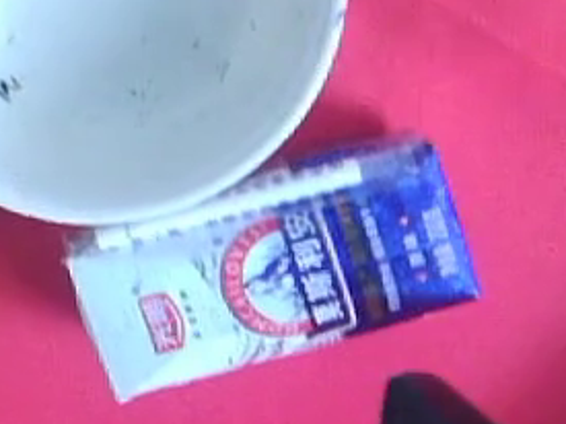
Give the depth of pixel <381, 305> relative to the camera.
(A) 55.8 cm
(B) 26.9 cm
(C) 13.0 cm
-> B
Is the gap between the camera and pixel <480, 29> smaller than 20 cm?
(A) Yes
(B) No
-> B
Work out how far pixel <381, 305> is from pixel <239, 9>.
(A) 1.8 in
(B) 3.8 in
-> B
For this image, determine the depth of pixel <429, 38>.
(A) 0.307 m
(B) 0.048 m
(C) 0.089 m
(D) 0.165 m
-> A
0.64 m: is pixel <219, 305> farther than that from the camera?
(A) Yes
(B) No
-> B
